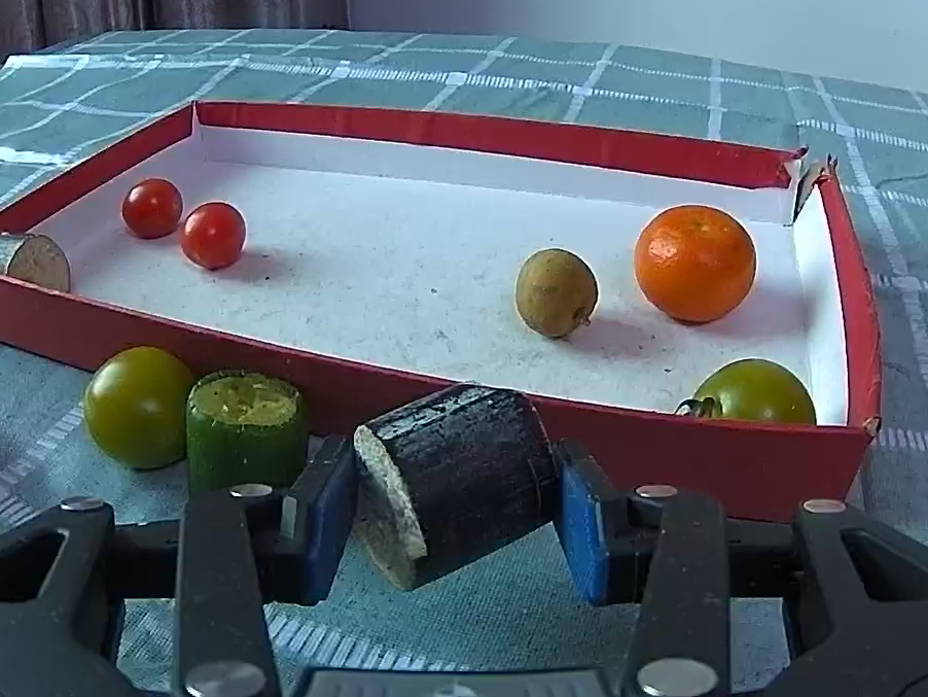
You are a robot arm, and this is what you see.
**Rotate this image 180 degrees: would the black-skinned sugarcane chunk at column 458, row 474 then appear lower than the brown fruit at column 555, row 297?**
no

**Would a line sliding down from the top of the photo reach the brown fruit at column 555, row 297 before the black-skinned sugarcane chunk?**
yes

